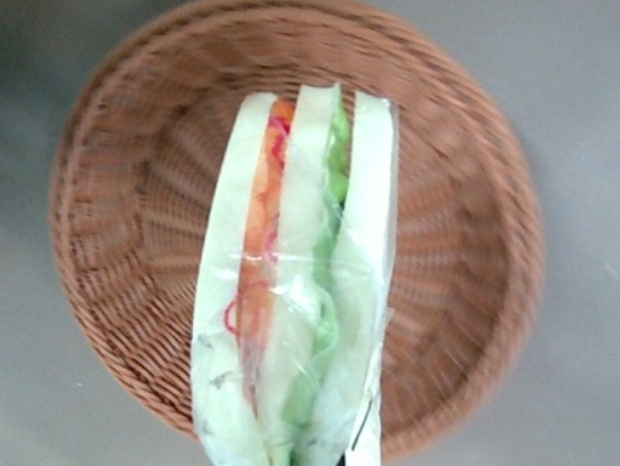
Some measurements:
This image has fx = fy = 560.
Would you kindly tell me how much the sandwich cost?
I'm afraid I can't tell the sandwich's price from the photo.
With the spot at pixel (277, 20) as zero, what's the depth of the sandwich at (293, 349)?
Roughly -6.6 in
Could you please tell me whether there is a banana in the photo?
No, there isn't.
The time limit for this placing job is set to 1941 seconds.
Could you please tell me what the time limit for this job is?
The time limit for this job is 1941 seconds.
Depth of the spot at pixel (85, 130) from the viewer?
Roughly 12.8 in
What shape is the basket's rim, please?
The basket's rim is round.
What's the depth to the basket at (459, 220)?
Roughly 13.0 in
